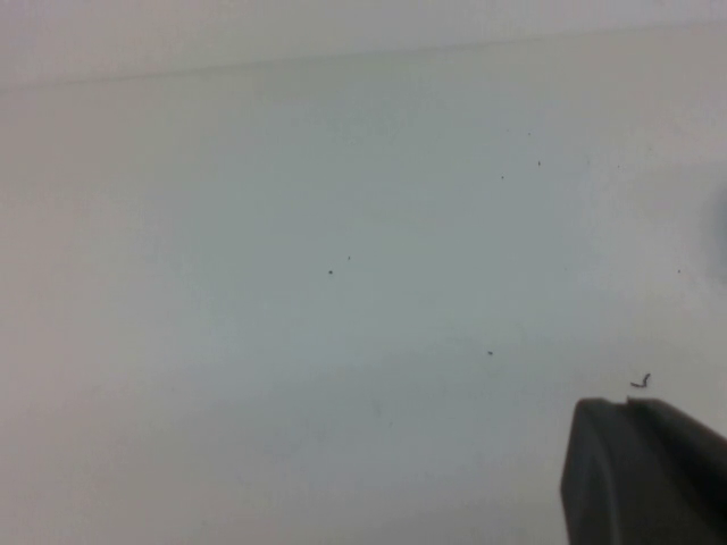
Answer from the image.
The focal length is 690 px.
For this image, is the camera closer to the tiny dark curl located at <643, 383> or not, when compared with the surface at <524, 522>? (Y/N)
N
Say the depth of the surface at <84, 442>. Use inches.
Around 11.6in
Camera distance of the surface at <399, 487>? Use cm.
Around 26.9cm
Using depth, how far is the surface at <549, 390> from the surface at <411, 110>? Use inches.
Around 10.4in
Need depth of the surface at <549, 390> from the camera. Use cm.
Around 30.0cm
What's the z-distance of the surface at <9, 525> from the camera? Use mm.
Around 267mm
